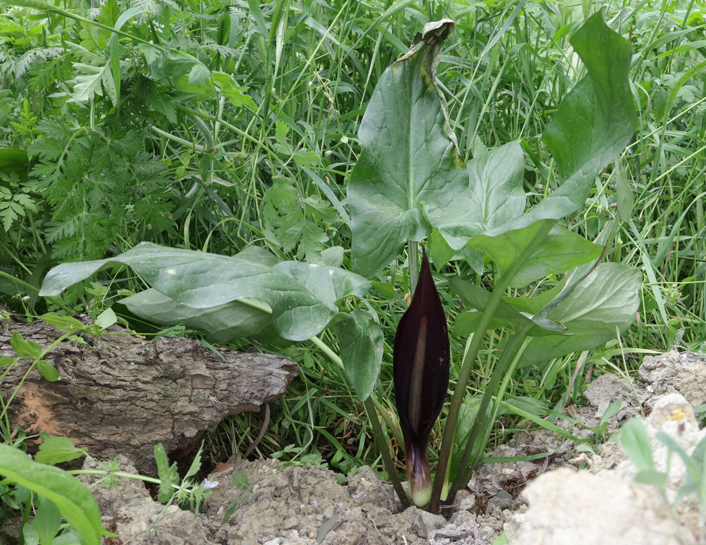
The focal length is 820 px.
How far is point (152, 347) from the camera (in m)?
0.72
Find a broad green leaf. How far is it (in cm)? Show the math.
Position in the image: (229, 284)
Opposite edges: (54, 267), (362, 293)
Apparent size = √((362 − 54)² + (293 − 267)²) = 309 px
True size ≈ 22.9 cm
Distance from the camera = focal length × true size ÷ apparent size = 820 × 22.9 ÷ 309 = 60.8 cm
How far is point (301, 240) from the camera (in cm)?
76.9
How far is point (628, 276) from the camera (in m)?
0.73
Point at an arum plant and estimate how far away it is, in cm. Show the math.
Position in the image: (459, 233)
Opposite edges: (40, 292), (633, 127)
Apparent size = √((633 − 40)² + (292 − 127)²) = 616 px
True size ≈ 51.5 cm
Distance from the camera = focal length × true size ÷ apparent size = 820 × 51.5 ÷ 616 = 68.6 cm
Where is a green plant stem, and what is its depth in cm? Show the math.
Position in the image: (471, 360)
Opposite edges: (428, 508), (543, 220)
Apparent size = √((543 − 428)² + (508 − 220)²) = 310 px
True size ≈ 25.9 cm
Distance from the camera = focal length × true size ÷ apparent size = 820 × 25.9 ÷ 310 = 68.5 cm
